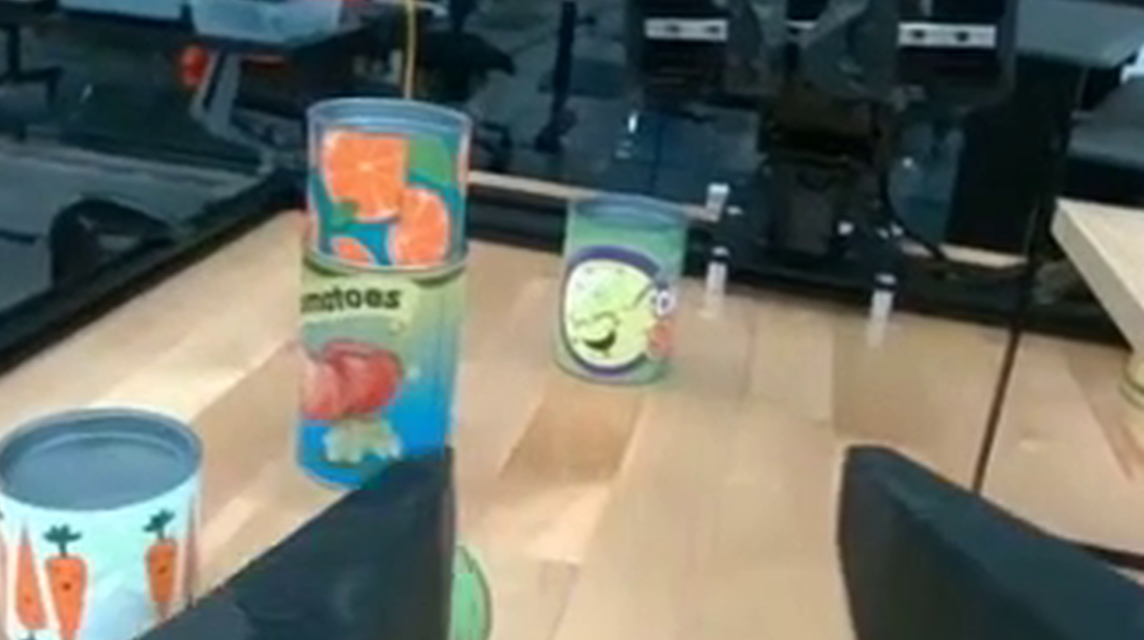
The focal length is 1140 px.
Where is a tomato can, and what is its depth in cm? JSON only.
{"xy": [383, 316], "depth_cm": 44.6}
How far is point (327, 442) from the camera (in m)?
0.470
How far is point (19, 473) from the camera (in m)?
0.359
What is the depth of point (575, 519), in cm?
46.9
